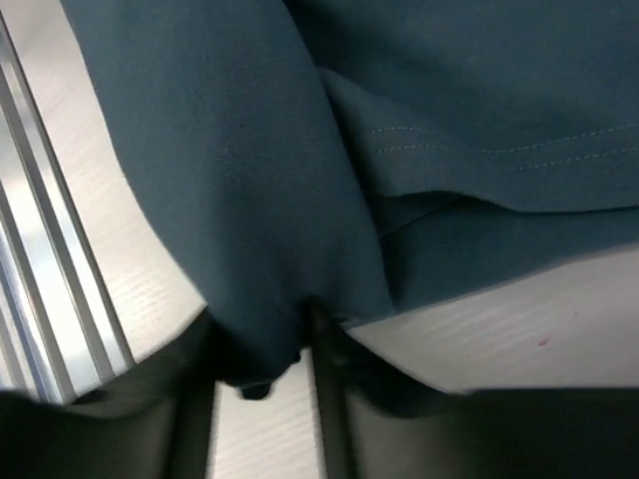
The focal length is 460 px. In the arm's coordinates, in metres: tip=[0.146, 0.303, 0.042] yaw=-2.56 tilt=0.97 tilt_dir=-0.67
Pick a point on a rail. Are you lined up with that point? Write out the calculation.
Rail: pixel (27, 225)
Where the gripper would land, going straight down: (301, 302)
Offset right in the image ≈ -0.158 m
Offset up in the image ≈ 0.038 m
Image right, in the arm's axes = (cos(yaw), sin(yaw)) = (cos(-2.56), sin(-2.56)) = (-0.836, -0.549)
Image up, in the arm's axes = (-sin(yaw), cos(yaw)) = (0.549, -0.836)
Move = offset right · image right + offset up · image up = -0.158 · (-0.836, -0.549) + 0.038 · (0.549, -0.836) = (0.153, 0.055) m
Target = tip + move = (0.146, 0.303) + (0.153, 0.055) = (0.299, 0.358) m
Length of the move = √(0.153² + 0.055²) = 0.163 m
Lined up (within 0.02 m)? 0.163 ≥ 0.02, so no
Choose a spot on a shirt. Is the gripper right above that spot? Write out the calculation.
Shirt: pixel (249, 165)
Where the gripper would land, going straight down: (301, 302)
Offset right in the image ≈ 0.011 m (as if seen from straight overhead; perspective puts the point's pixel left of the landing spot)
Offset up in the image ≈ 0.042 m
Image right, in the arm's axes = (cos(yaw), sin(yaw)) = (cos(-2.56), sin(-2.56)) = (-0.836, -0.549)
Image up, in the arm's axes = (-sin(yaw), cos(yaw)) = (0.549, -0.836)
Move = offset right · image right + offset up · image up = 0.011 · (-0.836, -0.549) + 0.042 · (0.549, -0.836) = (0.014, -0.041) m
Target = tip + move = (0.146, 0.303) + (0.014, -0.041) = (0.160, 0.262) m
Length of the move = √(0.014² + (-0.041)²) = 0.043 m
Lined up (within 0.02 m)? 0.043 ≥ 0.02, so no
